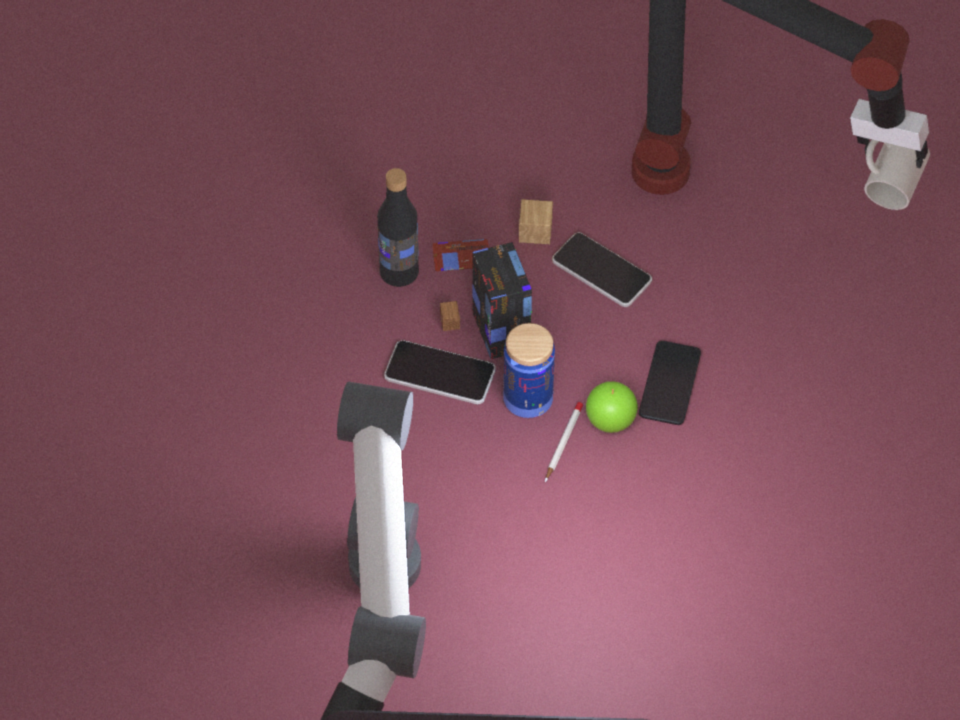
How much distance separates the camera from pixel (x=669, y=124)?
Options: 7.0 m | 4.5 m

4.5 m

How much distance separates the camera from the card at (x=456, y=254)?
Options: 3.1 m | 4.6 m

4.6 m

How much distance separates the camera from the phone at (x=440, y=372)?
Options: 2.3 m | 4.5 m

4.5 m

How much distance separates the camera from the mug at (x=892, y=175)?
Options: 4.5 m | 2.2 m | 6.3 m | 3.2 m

4.5 m

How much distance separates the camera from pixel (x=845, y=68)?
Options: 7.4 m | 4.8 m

4.8 m

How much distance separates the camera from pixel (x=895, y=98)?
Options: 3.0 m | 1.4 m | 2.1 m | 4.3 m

4.3 m

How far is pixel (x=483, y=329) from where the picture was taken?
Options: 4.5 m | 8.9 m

4.5 m

